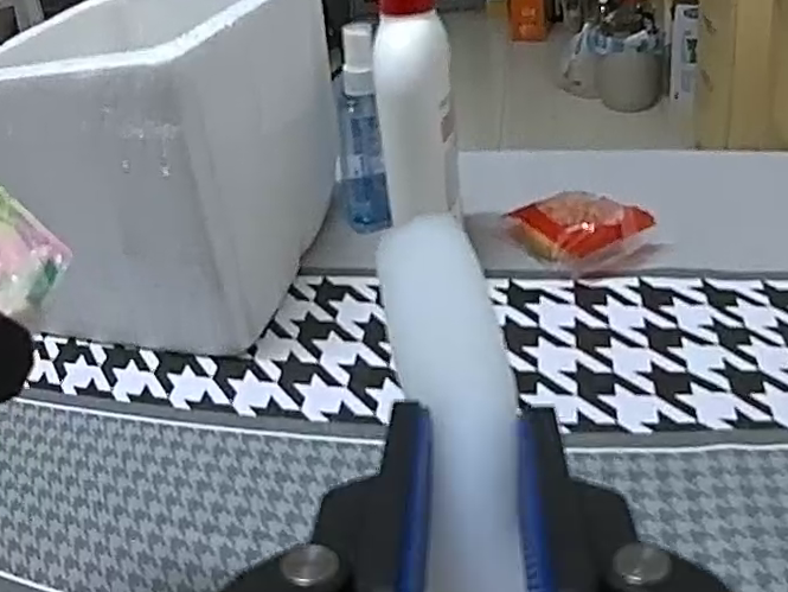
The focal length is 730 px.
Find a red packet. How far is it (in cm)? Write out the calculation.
Location: (582, 228)
Edge pixels: (508, 228), (654, 228)
Apparent size = 654 - 508 = 146 px
True size ≈ 8.7 cm
Depth = focal length × true size / apparent size = 730 × 8.7 / 146 = 43.5 cm
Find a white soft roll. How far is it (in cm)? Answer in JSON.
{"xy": [447, 309], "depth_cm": 14.3}
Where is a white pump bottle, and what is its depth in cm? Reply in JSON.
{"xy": [414, 107], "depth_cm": 35.4}
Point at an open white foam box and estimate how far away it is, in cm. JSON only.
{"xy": [151, 142], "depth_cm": 29.4}
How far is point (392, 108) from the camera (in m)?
0.355
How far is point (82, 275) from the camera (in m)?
0.346
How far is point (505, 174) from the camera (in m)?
0.517
